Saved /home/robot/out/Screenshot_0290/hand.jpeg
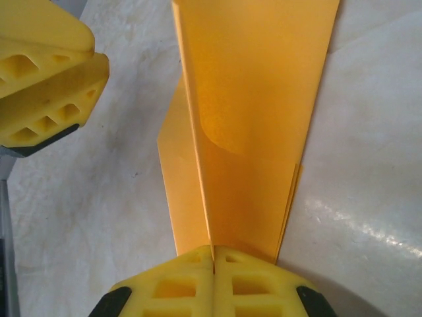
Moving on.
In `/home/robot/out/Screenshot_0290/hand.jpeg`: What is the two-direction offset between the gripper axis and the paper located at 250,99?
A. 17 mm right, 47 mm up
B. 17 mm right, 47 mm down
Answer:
A. 17 mm right, 47 mm up
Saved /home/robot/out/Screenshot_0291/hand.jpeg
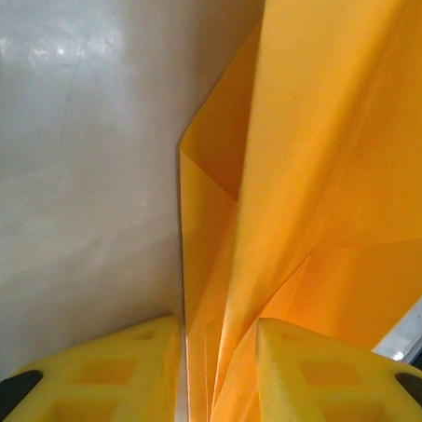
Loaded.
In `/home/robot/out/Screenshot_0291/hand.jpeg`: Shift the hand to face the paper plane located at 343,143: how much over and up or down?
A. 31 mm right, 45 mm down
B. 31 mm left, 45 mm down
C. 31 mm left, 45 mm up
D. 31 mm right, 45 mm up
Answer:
D. 31 mm right, 45 mm up
